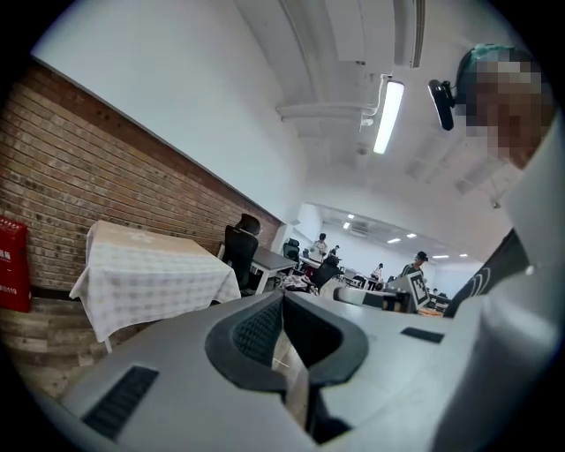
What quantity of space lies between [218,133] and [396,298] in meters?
1.577

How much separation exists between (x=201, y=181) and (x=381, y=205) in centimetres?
337.2

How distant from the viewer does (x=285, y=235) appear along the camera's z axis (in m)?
3.276

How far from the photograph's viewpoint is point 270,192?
220.1cm

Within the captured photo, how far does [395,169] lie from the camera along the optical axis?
2.377m

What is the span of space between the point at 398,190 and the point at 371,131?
1.650 metres

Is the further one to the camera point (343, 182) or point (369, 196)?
point (343, 182)

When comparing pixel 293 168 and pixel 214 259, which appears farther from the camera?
pixel 293 168

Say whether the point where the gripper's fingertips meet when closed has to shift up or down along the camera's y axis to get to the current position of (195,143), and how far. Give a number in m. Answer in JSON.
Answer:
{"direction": "up", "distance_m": 0.760}

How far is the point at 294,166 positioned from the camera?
268.6 centimetres

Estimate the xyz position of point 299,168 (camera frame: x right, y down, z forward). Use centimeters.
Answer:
(43.2, -134.3, 294.6)

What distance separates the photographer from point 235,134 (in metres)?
1.233

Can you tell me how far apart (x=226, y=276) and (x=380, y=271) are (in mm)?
5839

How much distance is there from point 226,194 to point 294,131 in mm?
1824

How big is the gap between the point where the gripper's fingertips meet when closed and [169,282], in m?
0.697

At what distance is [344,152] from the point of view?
254.2cm

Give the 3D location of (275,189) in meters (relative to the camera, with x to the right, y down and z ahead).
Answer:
(-0.094, -0.650, 2.329)

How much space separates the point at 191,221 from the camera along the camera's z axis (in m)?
1.253

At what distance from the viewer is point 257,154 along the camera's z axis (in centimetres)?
164.3

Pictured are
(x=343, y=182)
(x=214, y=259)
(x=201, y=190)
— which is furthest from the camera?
(x=343, y=182)

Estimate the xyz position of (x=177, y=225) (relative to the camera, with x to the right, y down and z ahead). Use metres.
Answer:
(-1.024, -0.001, 1.131)

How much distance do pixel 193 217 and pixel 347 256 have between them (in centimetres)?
563.0

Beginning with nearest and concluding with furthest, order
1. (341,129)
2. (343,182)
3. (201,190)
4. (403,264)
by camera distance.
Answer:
(201,190) < (341,129) < (343,182) < (403,264)

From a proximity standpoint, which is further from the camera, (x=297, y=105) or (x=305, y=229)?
(x=305, y=229)

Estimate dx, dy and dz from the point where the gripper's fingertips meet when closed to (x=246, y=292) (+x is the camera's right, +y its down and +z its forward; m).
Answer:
(-0.423, 0.758, 1.376)

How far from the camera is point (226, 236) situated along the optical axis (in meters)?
1.547

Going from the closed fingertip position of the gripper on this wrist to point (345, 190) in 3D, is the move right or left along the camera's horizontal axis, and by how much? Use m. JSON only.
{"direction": "right", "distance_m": 1.527}
